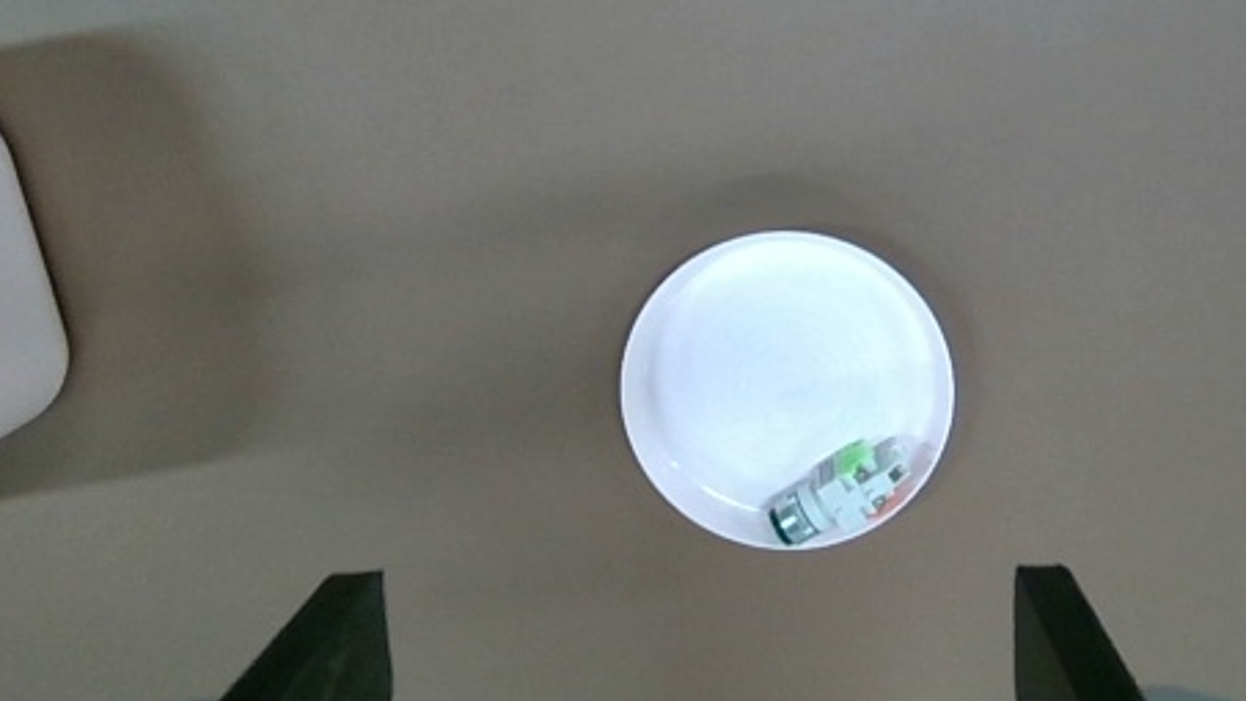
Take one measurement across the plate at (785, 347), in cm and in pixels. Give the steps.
True size ≈ 18.4 cm
Edge pixels: (623, 390), (953, 390)
Size in pixels = 953 - 623 = 330 px
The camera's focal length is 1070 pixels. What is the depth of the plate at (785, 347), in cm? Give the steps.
Distance = focal length * true size / size in pixels = 1070 * 18.4 / 330 = 59.7 cm
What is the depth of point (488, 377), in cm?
61.6
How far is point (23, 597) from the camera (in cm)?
65.4
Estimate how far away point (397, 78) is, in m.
0.590
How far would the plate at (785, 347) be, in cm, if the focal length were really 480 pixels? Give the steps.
Distance = focal length * true size / size in pixels = 480 * 18.4 / 330 = 26.8 cm
